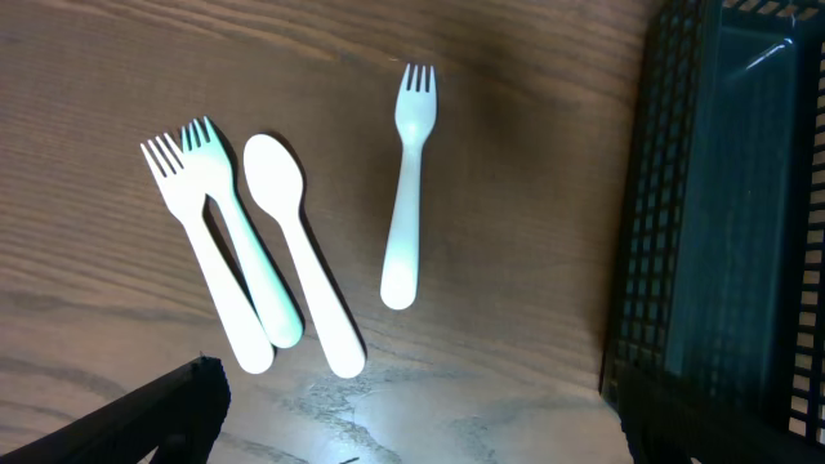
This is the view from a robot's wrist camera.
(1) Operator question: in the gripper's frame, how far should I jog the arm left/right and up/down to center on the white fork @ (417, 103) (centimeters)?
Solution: right by 0.1, then up by 2.9
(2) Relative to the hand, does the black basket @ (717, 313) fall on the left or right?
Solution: right
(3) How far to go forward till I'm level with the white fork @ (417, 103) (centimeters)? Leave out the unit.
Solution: 20.6
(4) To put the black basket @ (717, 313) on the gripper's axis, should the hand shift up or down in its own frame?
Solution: down
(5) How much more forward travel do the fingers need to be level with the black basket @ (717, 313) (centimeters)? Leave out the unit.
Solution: 14.3
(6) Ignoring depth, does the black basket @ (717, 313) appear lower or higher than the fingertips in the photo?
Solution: Higher
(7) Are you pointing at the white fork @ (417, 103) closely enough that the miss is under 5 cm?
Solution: Yes
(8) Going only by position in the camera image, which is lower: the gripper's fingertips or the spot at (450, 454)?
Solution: The spot at (450, 454)
